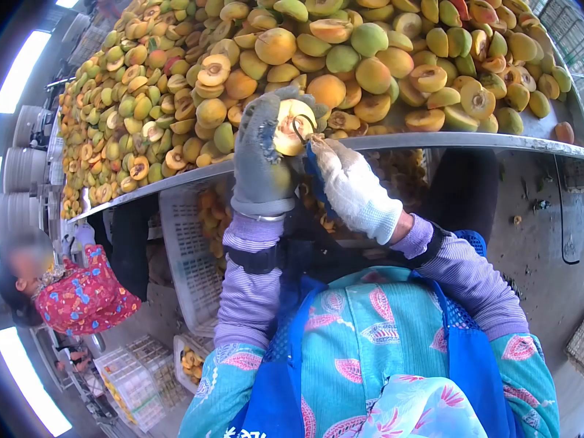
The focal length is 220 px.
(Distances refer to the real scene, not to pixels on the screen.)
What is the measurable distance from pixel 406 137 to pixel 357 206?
15.5 centimetres

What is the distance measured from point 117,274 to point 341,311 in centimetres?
92.0

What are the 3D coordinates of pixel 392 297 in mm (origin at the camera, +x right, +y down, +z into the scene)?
(111, 88, 221)

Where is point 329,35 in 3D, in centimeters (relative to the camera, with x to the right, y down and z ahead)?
(4.6, -26.6, 23.9)

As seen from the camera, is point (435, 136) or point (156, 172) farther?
point (156, 172)

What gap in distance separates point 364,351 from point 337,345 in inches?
1.13

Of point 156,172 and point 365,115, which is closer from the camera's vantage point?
point 365,115

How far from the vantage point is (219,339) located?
10.47 inches

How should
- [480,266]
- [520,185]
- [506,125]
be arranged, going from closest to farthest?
[480,266] → [506,125] → [520,185]

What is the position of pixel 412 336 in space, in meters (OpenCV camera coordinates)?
(0.116, 0.116, 0.174)

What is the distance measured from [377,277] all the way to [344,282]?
0.055 meters

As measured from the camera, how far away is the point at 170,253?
68.9 centimetres

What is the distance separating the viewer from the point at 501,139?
21.2 cm

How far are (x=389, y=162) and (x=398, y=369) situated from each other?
437 mm

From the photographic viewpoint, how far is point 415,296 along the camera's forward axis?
214mm

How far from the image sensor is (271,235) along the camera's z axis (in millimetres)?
274

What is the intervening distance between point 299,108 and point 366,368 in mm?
278

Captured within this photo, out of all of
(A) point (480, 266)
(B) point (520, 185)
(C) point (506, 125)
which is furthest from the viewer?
(B) point (520, 185)

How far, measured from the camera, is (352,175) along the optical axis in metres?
0.211

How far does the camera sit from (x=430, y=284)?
0.230 meters

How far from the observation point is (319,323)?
8.72 inches

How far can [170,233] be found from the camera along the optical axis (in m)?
0.711
